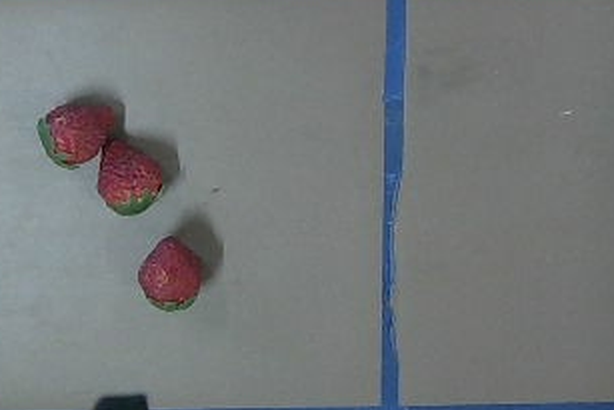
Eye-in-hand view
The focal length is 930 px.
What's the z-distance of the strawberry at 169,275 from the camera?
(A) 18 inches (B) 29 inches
(A) 18 inches
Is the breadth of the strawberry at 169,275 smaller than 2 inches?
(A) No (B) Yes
(B) Yes
